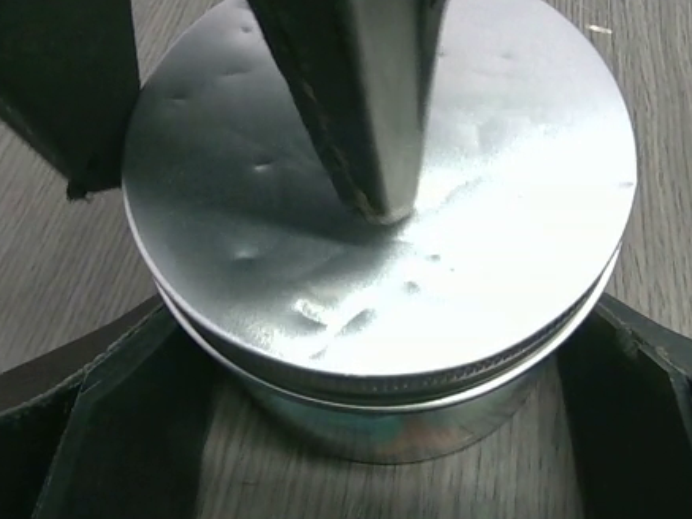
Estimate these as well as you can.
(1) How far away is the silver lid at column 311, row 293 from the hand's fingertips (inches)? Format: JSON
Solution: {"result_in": 2.5}
